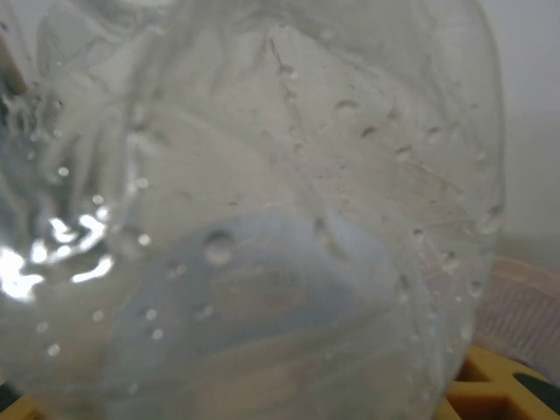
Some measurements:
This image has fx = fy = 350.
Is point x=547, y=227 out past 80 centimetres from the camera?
No.

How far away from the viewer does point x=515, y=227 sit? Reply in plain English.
Looking through the camera, point x=515, y=227 is about 47.5 centimetres away.

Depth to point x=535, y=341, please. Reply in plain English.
The depth of point x=535, y=341 is 31.6 centimetres.

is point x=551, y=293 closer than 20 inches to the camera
Yes.

